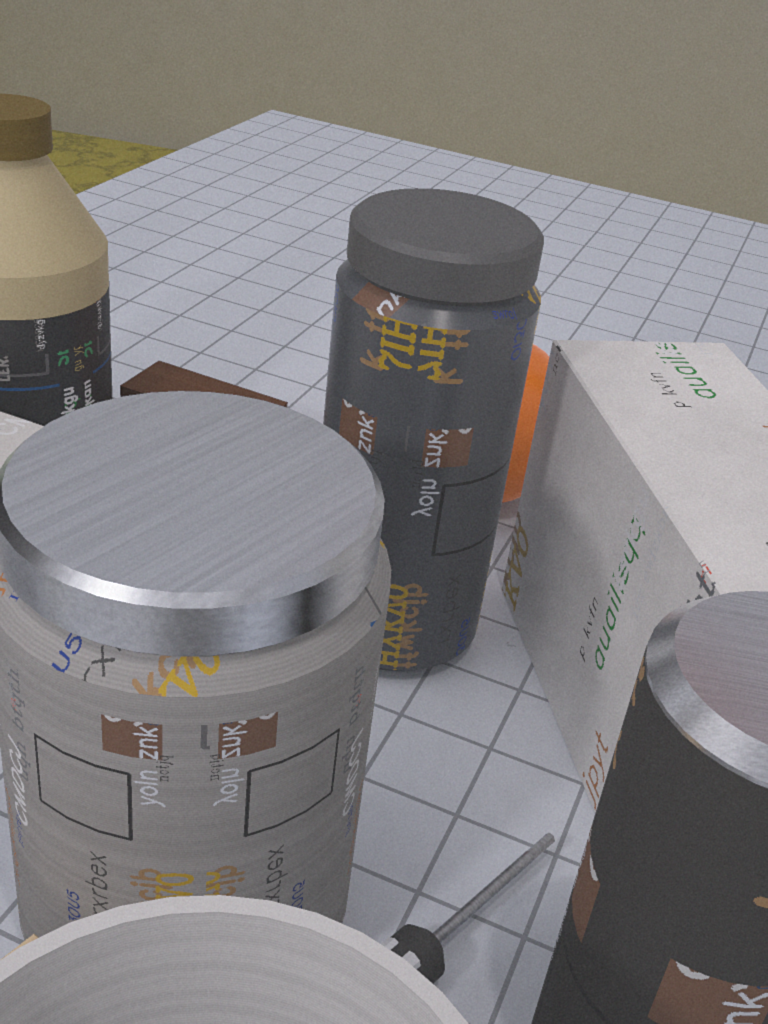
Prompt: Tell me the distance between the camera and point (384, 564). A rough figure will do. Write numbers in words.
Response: Twenty-five centimetres.

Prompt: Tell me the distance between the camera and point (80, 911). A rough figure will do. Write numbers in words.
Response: Twenty-five centimetres.

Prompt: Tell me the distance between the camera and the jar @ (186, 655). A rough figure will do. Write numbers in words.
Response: Twenty-one centimetres.

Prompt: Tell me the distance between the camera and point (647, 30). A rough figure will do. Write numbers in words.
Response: Two hundred ninety-eight centimetres.

